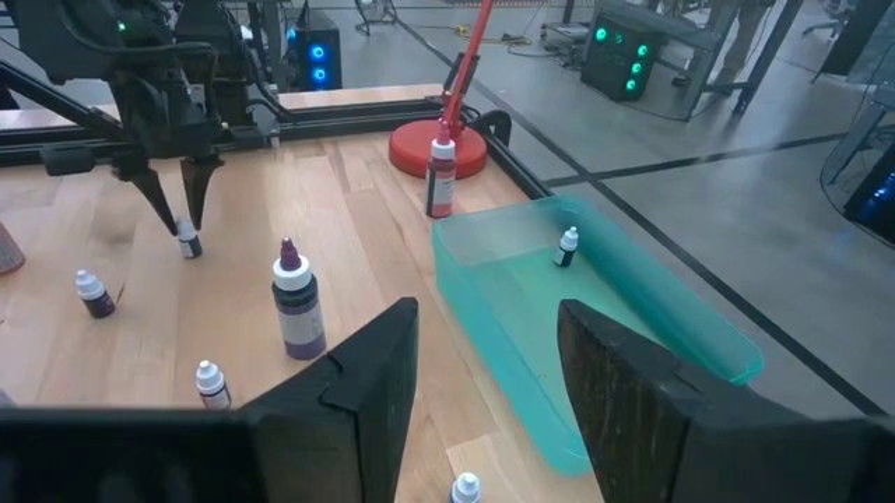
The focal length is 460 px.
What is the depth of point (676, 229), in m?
2.06
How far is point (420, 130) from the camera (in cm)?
69.4
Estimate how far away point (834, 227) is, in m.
2.18
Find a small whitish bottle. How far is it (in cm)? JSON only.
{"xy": [210, 376], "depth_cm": 33.0}
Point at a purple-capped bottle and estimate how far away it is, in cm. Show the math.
Position in the image: (297, 298)
Edge pixels: (275, 302), (317, 295)
Apparent size = √((317 - 275)² + (302 - 295)²) = 43 px
Real size ≈ 3.1 cm
Distance from the camera = focal length × real size / apparent size = 460 × 3.1 / 43 = 33.2 cm
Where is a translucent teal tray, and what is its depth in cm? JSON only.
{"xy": [505, 287], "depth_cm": 48.5}
